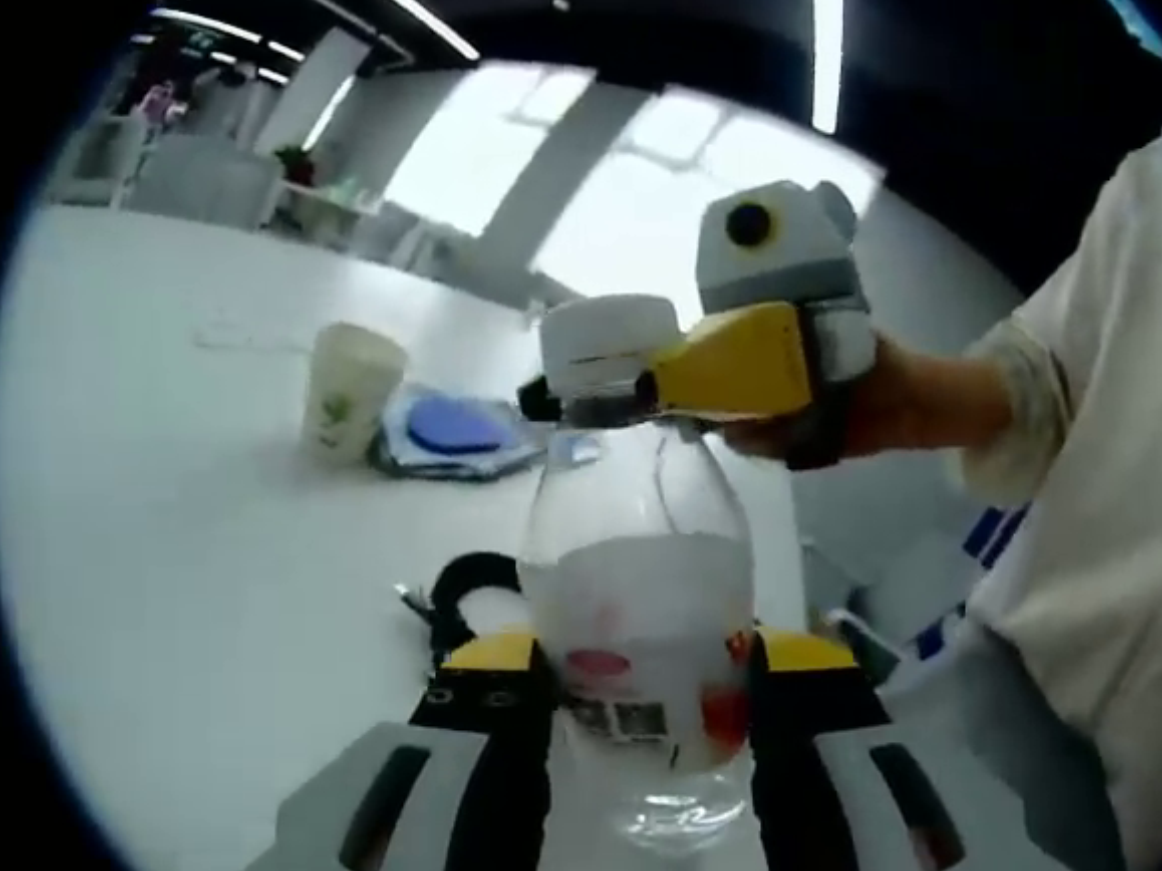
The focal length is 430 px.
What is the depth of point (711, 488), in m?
0.088
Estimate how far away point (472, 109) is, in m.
2.786
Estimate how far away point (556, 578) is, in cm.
8.4
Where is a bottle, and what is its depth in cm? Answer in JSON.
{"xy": [639, 548], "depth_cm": 7.9}
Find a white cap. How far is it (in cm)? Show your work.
Position in the image: (599, 338)
Edge pixels: (542, 358), (676, 321)
Size in pixels = √((676 - 542)² + (358 - 321)²) = 139 px
Actual size ≈ 2.9 cm
Depth = focal length × actual size / size in pixels = 430 × 2.9 / 139 = 9.0 cm
